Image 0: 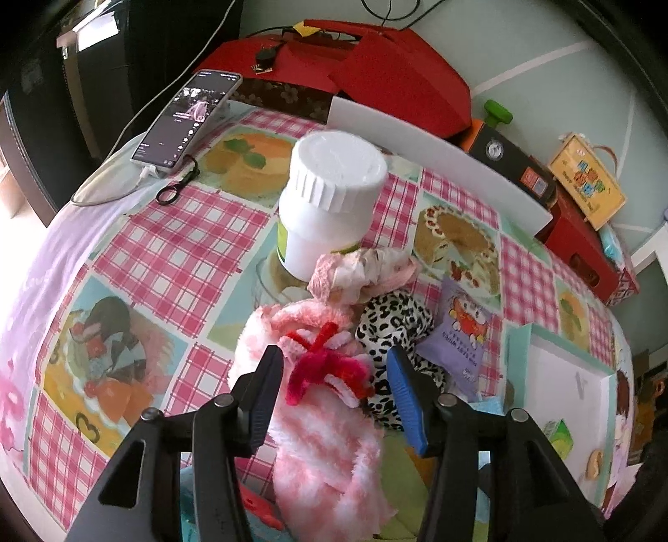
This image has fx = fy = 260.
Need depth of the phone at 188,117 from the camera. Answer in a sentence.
In this image, the depth of the phone at 188,117 is roughly 21.3 centimetres.
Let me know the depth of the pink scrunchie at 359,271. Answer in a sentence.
Measured from the camera, the pink scrunchie at 359,271 is 13.0 centimetres away.
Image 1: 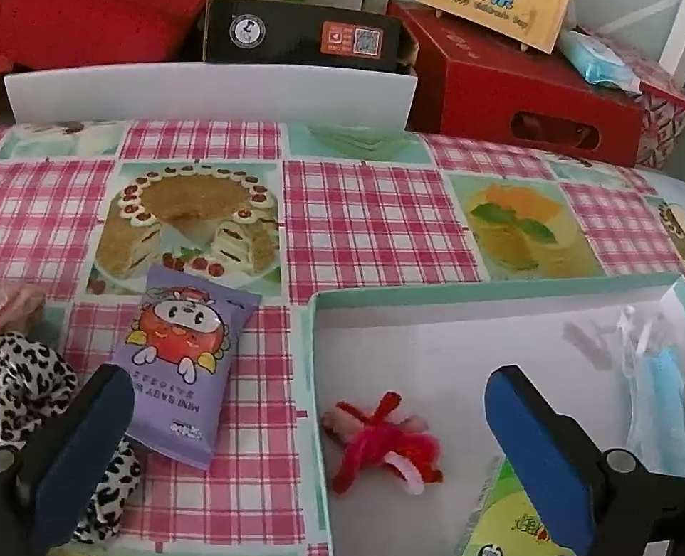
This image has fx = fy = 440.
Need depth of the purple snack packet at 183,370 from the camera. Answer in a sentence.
The purple snack packet at 183,370 sits 18.3 centimetres from the camera.
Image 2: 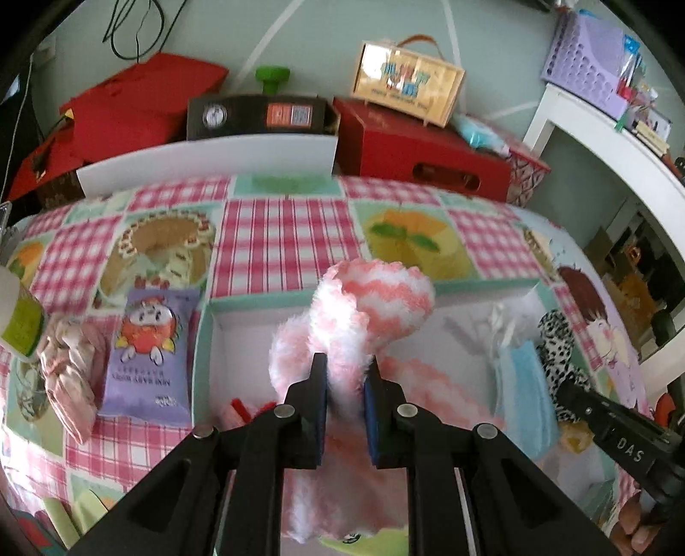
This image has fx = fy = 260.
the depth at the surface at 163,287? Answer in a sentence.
In camera coordinates, the surface at 163,287 has a depth of 16.8 centimetres.
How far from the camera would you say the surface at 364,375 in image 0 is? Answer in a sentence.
Measured from the camera, the surface at 364,375 in image 0 is 12.6 centimetres away.
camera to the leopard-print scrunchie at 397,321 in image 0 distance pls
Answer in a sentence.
The leopard-print scrunchie at 397,321 in image 0 has a depth from the camera of 14.8 centimetres.
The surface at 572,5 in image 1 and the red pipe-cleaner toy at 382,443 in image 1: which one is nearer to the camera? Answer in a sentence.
For the surface at 572,5 in image 1 versus the red pipe-cleaner toy at 382,443 in image 1, closer to the camera is the red pipe-cleaner toy at 382,443 in image 1.
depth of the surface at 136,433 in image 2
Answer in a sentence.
The estimated depth of the surface at 136,433 in image 2 from the camera is 10.6 centimetres.
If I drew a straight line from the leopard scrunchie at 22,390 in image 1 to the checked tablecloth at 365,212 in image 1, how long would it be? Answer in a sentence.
The actual distance between the leopard scrunchie at 22,390 in image 1 and the checked tablecloth at 365,212 in image 1 is close to 22.8 centimetres.
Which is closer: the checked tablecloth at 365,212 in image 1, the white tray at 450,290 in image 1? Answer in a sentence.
Of the checked tablecloth at 365,212 in image 1 and the white tray at 450,290 in image 1, the camera is closer to the white tray.
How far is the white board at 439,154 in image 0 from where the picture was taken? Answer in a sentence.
Along the camera's viewing axis, the white board at 439,154 in image 0 is 31.6 centimetres out.
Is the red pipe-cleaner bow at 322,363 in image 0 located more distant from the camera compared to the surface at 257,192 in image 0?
no
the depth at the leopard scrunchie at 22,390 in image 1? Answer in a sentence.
The leopard scrunchie at 22,390 in image 1 appears at a camera distance of 14.0 centimetres.
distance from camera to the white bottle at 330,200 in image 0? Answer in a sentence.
The white bottle at 330,200 in image 0 has a depth from the camera of 11.5 centimetres.
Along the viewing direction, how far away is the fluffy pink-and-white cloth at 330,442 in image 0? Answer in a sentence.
The fluffy pink-and-white cloth at 330,442 in image 0 lies at roughly 11.9 centimetres from the camera.
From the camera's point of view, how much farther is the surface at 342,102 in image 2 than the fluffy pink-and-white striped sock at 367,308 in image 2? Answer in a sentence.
Depth-wise, the surface at 342,102 in image 2 exceeds the fluffy pink-and-white striped sock at 367,308 in image 2 by 30.4 centimetres.
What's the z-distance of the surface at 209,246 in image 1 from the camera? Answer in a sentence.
Relative to the camera, the surface at 209,246 in image 1 sits at a depth of 25.0 centimetres.
